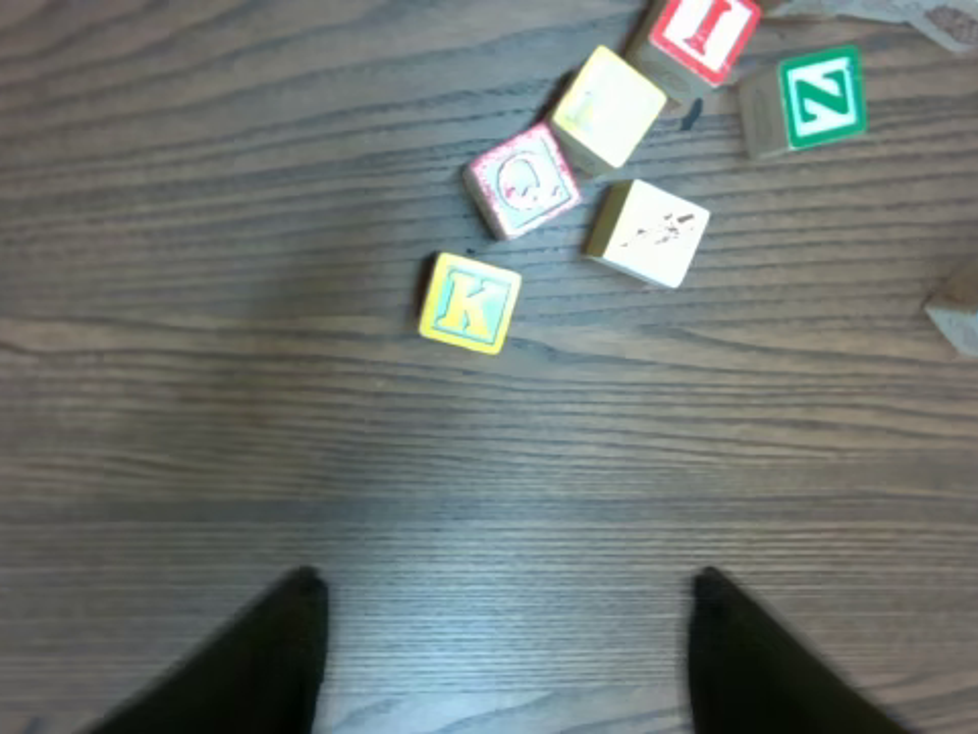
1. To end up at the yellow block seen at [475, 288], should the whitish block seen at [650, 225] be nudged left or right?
left
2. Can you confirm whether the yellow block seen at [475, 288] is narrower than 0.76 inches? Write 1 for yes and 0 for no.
0
